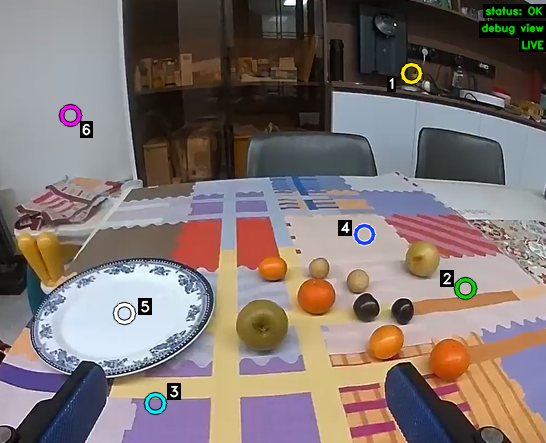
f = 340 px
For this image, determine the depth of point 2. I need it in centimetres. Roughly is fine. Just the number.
40

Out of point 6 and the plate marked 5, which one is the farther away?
point 6

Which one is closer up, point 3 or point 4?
point 3

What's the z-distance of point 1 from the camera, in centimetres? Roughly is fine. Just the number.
164

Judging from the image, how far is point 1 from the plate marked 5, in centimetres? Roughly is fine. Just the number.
185

